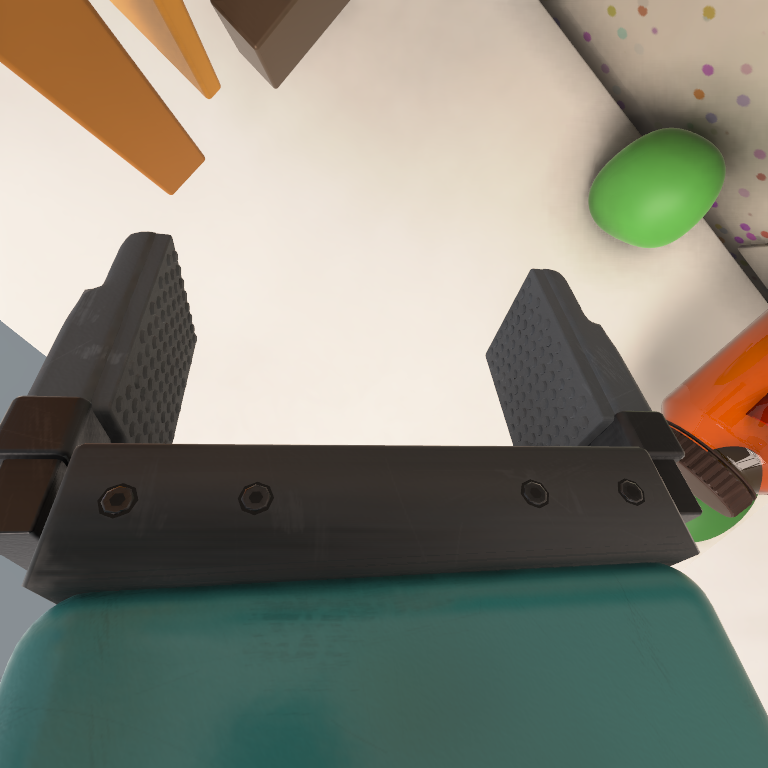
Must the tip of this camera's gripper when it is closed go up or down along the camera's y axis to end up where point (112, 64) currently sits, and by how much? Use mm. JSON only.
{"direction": "up", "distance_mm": 77}

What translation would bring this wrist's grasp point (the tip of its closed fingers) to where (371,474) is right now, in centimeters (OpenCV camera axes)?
(0.6, 3.7, -6.2)

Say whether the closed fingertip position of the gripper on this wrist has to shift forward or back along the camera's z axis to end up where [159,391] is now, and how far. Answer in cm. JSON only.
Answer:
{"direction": "back", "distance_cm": 2.9}

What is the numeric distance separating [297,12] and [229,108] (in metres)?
0.151

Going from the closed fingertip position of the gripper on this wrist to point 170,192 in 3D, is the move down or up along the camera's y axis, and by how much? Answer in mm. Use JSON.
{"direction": "up", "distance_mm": 76}

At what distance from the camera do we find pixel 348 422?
0.410m

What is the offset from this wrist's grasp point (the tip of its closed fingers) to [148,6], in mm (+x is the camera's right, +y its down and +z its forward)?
(-78, -114, 29)

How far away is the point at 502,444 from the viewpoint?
16.58 inches

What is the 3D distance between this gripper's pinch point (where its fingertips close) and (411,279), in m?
0.261

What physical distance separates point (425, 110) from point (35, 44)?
0.295 metres

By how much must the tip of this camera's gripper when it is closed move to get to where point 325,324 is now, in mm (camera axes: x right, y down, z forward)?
(-44, -30, 257)

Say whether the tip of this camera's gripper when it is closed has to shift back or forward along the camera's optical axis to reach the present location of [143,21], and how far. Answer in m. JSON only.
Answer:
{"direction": "forward", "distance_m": 0.054}

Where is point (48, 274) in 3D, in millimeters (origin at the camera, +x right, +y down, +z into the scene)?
(-284, -93, 367)

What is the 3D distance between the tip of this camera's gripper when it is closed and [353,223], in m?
0.262

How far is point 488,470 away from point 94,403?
0.067 m

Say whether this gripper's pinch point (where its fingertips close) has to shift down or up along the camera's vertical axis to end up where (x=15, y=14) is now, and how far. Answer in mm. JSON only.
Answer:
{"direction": "up", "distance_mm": 65}

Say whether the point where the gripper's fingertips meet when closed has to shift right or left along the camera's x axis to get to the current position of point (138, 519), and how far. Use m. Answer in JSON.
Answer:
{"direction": "left", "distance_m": 0.024}

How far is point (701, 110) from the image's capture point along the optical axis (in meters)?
0.309

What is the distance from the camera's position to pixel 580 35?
0.341m

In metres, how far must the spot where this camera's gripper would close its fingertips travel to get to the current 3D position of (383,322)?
0.260
